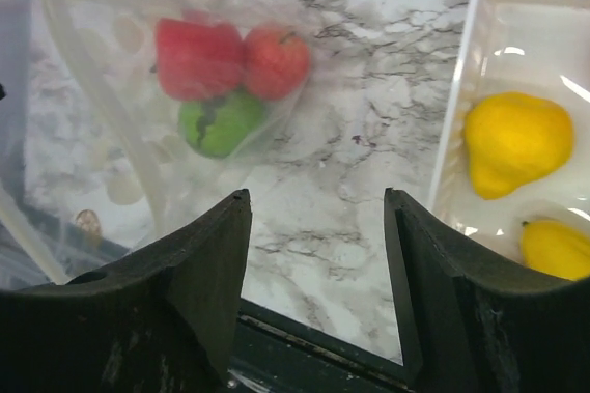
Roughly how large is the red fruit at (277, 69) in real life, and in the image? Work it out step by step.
Physical size ≈ 6.7 cm
Edge pixels: (277, 26), (277, 99)
Size in the image = 99 - 26 = 73 px
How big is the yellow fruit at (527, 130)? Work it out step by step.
Physical size ≈ 7.4 cm
Edge pixels: (469, 159), (566, 112)
Size in the image = sqrt((566 - 469)^2 + (159 - 112)^2) = 108 px
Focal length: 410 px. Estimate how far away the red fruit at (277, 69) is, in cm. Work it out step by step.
Distance = focal length * physical size / size in the image = 410 * 6.7 / 73 = 37.6 cm
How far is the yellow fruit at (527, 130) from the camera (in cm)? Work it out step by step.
Distance = focal length * physical size / size in the image = 410 * 7.4 / 108 = 28.1 cm
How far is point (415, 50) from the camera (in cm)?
36.5
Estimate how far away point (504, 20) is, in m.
0.331
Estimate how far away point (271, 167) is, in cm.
43.6
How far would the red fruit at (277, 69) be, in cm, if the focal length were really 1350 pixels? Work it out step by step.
Distance = focal length * physical size / size in the image = 1350 * 6.7 / 73 = 123.9 cm
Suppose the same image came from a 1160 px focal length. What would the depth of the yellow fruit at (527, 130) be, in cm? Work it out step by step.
Distance = focal length * physical size / size in the image = 1160 * 7.4 / 108 = 79.5 cm
